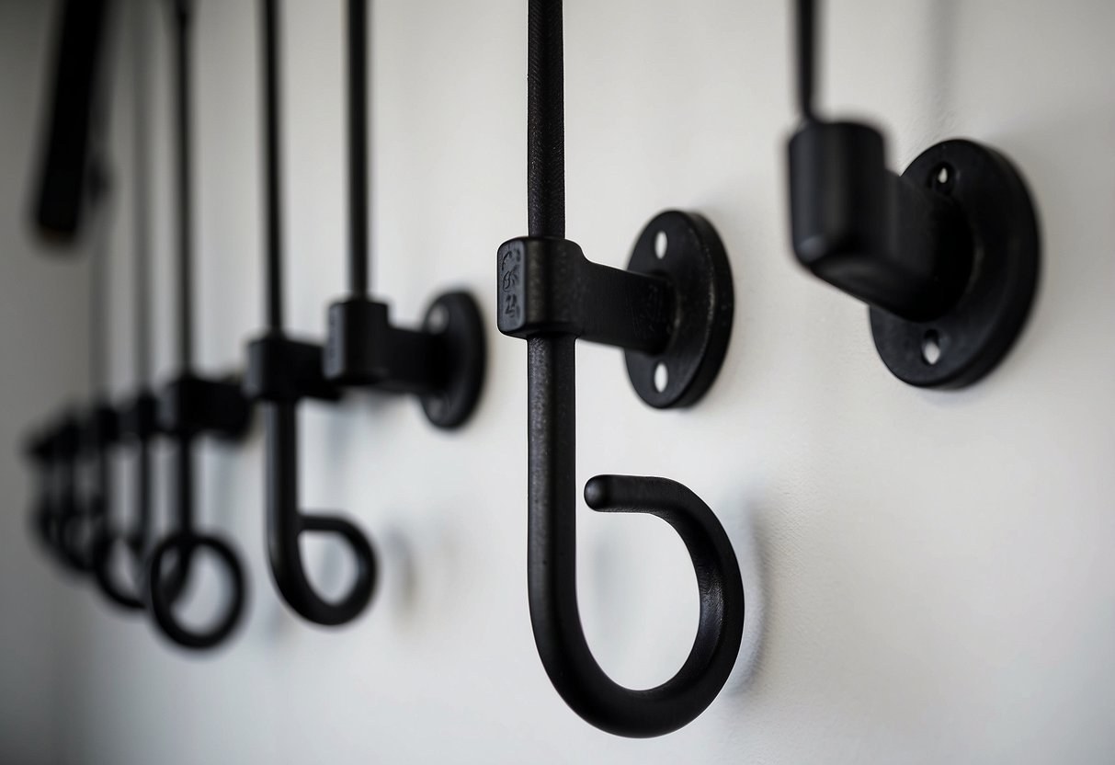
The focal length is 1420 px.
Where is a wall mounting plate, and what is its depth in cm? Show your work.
Position in the image: (692, 308)
Edges: (676, 406), (688, 214)
Apparent size = sqrt((688 - 676)^2 + (406 - 214)^2) = 192 px
True size ≈ 4.8 cm
Distance from the camera = focal length * true size / apparent size = 1420 * 4.8 / 192 = 35.5 cm
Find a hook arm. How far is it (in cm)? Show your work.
Position in the image: (561, 566)
Edges: (530, 339), (678, 727)
Apparent size = sqrt((678 - 530)^2 + (727 - 339)^2) = 415 px
True size ≈ 9.3 cm
Distance from the camera = focal length * true size / apparent size = 1420 * 9.3 / 415 = 31.8 cm
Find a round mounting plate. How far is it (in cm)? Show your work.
Position in the image: (989, 279)
Edges: (945, 386), (995, 152)
Apparent size = sqrt((995 - 945)^2 + (386 - 152)^2) = 239 px
True size ≈ 5.1 cm
Distance from the camera = focal length * true size / apparent size = 1420 * 5.1 / 239 = 30.3 cm
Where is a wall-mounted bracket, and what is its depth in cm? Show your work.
Position in the image: (630, 302)
Edges: (498, 276), (731, 323)
Apparent size = sqrt((731 - 498)^2 + (323 - 276)^2) = 238 px
True size ≈ 5.9 cm
Distance from the camera = focal length * true size / apparent size = 1420 * 5.9 / 238 = 35.2 cm
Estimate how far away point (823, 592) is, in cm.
32.9
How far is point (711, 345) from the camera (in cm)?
35.1
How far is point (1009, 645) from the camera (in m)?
0.297
